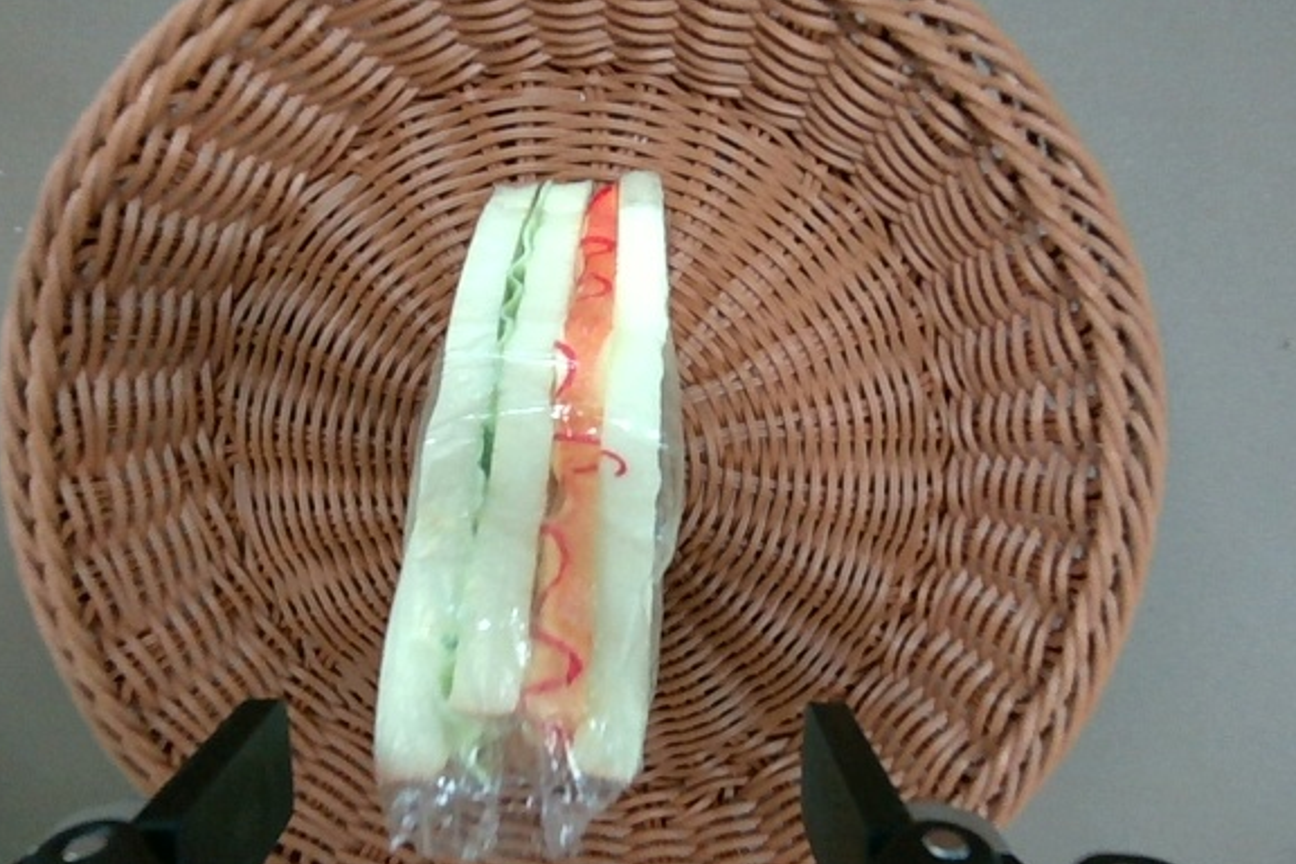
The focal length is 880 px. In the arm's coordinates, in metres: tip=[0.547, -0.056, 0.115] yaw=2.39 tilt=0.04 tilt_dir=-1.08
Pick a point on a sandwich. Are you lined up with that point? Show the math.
Sandwich: pixel (545, 493)
Where the gripper would land: (553, 716)
Offset right in the image ~ -0.002 m
Offset up in the image ~ 0.039 m
Image right, in the arm's axes = (cos(yaw), sin(yaw)) = (cos(2.39), sin(2.39)) = (-0.731, 0.683)
Image up, in the arm's axes = (-sin(yaw), cos(yaw)) = (-0.683, -0.731)
Move = offset right * image right + offset up * image up = -0.002 * (-0.731, 0.683) + 0.039 * (-0.683, -0.731) = (-0.025, -0.030) m
Goal = tip + move = (0.547, -0.056) + (-0.025, -0.030) = (0.522, -0.086) m
Length of the move = sqrt((-0.025)**2 + (-0.030)**2) = 0.039 m
Lined up (within 0.02 m)? 0.039 >= 0.02, so no
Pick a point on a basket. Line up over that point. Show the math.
Basket: pixel (905, 336)
Where the gripper would land: (553, 716)
Offset right in the image ~ 0.092 m
Offset up in the image ~ 0.066 m
Image right, in the arm's axes = (cos(yaw), sin(yaw)) = (cos(2.39), sin(2.39)) = (-0.731, 0.683)
Image up, in the arm's axes = (-sin(yaw), cos(yaw)) = (-0.683, -0.731)
Move = offset right * image right + offset up * image up = 0.092 * (-0.731, 0.683) + 0.066 * (-0.683, -0.731) = (-0.112, 0.015) m
Goal = tip + move = (0.547, -0.056) + (-0.112, 0.015) = (0.435, -0.041) m
Length of the move = sqrt((-0.112)**2 + 0.015**2) = 0.113 m
Lined up to begin with (within 0.02 m)? 0.113 >= 0.02, so no
